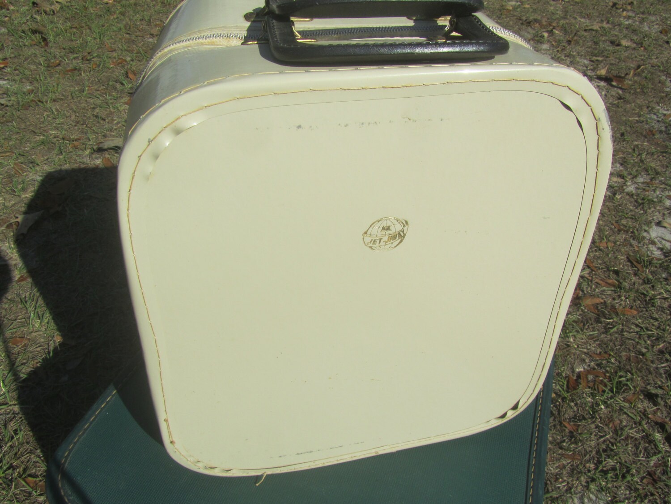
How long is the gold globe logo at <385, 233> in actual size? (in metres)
About 0.033 m.
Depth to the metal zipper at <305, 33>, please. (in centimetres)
About 51.5 cm.
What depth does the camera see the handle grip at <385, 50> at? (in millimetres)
About 463 mm.
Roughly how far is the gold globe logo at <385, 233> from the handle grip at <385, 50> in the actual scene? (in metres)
About 0.125 m.
